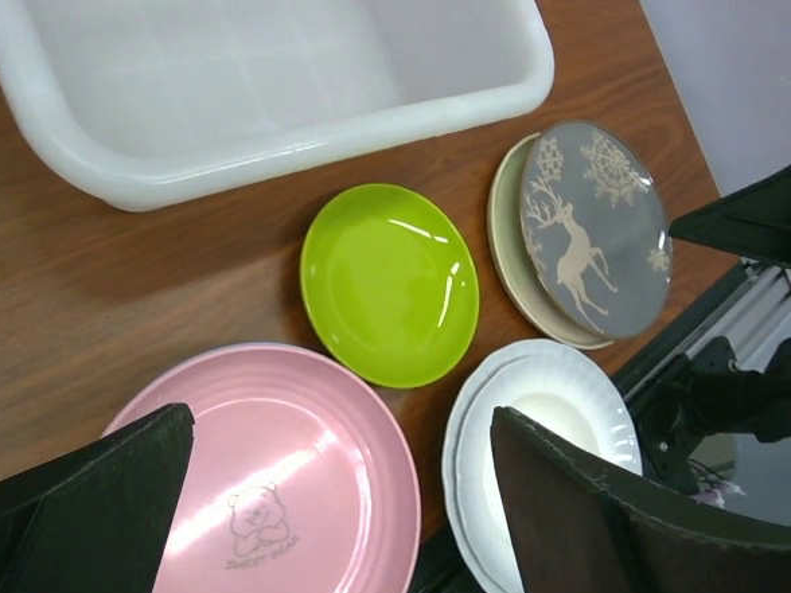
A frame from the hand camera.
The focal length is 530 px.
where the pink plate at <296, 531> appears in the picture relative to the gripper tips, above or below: Below.
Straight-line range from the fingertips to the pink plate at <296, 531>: 196 millimeters.
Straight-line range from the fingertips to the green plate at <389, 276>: 256 millimeters.
